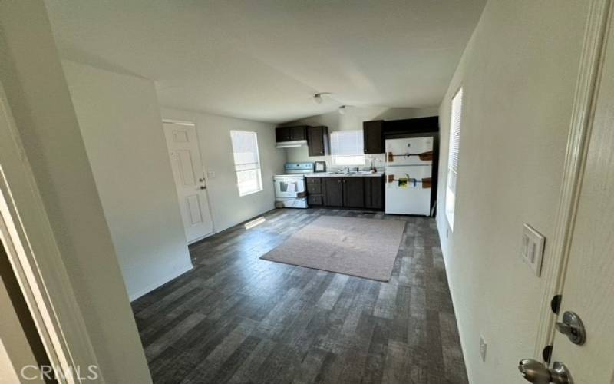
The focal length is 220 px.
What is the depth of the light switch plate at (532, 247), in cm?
64.9
